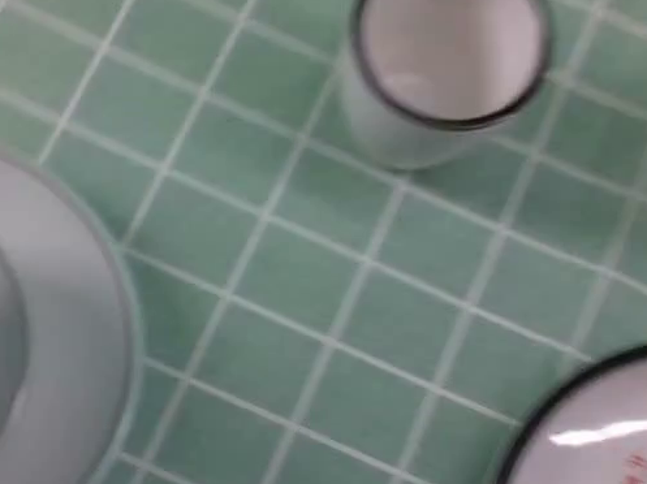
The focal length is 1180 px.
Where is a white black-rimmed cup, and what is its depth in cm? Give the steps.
Position in the image: (447, 51)
Edge pixels: (344, 53), (547, 60)
Apparent size = sqrt((547 - 344)^2 + (60 - 53)^2) = 203 px
Actual size: about 7.8 cm
Depth = focal length * actual size / apparent size = 1180 * 7.8 / 203 = 45.3 cm
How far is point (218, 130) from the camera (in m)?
0.509
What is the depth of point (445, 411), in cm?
49.0
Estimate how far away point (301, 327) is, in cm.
49.2
